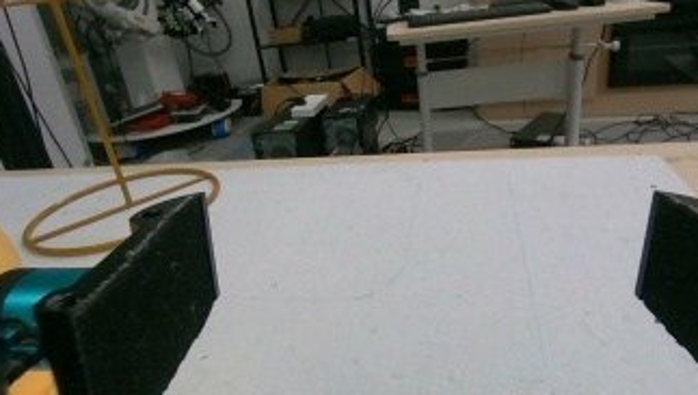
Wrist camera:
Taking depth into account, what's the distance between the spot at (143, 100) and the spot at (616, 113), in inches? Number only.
106.7
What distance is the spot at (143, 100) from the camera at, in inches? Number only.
115.6
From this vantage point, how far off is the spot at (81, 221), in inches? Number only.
16.3
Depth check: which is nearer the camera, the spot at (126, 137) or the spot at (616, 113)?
spot at (616, 113)
